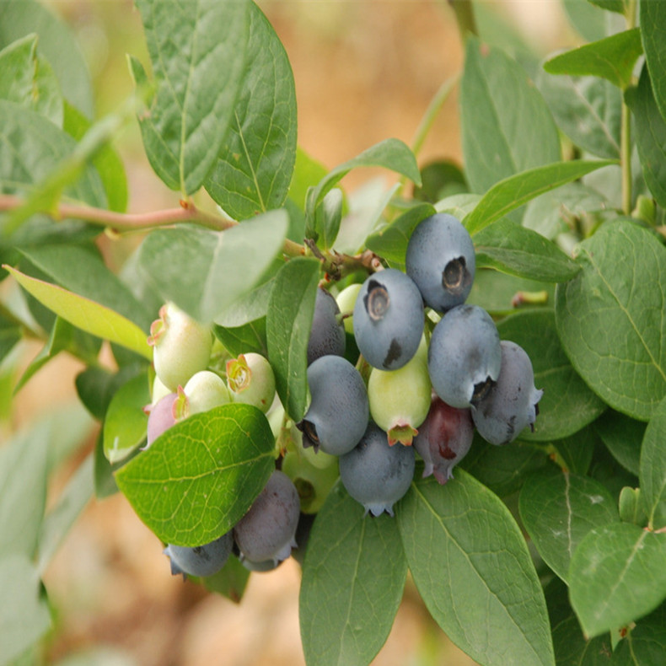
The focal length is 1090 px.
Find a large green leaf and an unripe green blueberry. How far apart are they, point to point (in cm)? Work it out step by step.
Large green leaf: pixel (292, 331), depth ≈ 16.7 cm
Unripe green blueberry: pixel (400, 400), depth ≈ 16.8 cm
Gap in the image plane ≈ 2.0 cm
Depth gap = 16.8 − 16.7 = 0.1 cm
Distance = √(gap in the image plane² + depth gap²) = √(2.0² + 0.1²) = 2.0 cm
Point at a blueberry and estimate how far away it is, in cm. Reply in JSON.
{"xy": [464, 356], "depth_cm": 16.1}
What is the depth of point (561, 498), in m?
0.187
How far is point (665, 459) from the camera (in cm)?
17.3
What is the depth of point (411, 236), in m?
0.169
